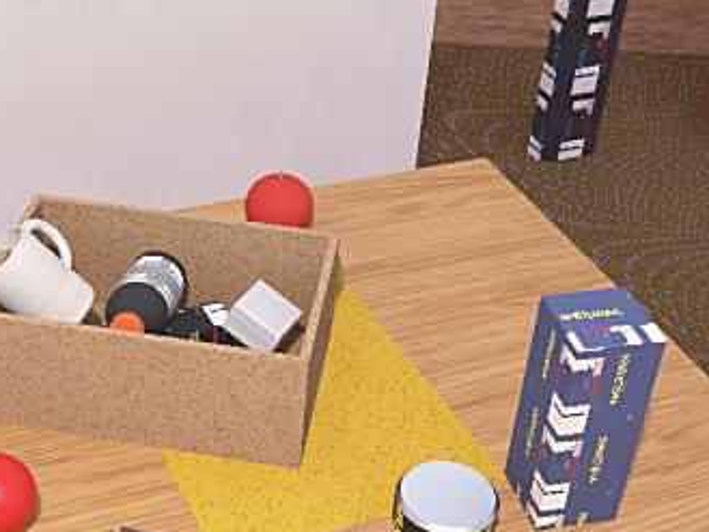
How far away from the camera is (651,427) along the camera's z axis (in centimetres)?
120.2

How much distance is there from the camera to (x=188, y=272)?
1.245m

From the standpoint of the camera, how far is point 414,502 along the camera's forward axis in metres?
1.043

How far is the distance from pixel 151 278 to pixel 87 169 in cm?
47.6

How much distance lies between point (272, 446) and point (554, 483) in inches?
9.36

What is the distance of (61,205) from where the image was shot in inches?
47.99

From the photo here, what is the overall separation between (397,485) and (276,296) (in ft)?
0.776

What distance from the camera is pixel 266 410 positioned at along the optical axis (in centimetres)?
107.8

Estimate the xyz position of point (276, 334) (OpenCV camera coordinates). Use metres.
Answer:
(-0.071, 0.063, 1.163)

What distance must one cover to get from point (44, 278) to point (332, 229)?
418 mm

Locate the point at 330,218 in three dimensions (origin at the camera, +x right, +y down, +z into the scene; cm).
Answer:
(-2.7, -5.4, 145.3)

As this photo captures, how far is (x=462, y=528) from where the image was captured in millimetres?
1025

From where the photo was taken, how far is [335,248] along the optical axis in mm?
1186

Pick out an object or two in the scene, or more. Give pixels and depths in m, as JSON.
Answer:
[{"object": "can", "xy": [445, 509], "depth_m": 1.040}, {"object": "block", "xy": [261, 317], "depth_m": 1.169}, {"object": "box", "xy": [582, 406], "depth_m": 1.006}]

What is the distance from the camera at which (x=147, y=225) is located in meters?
1.220
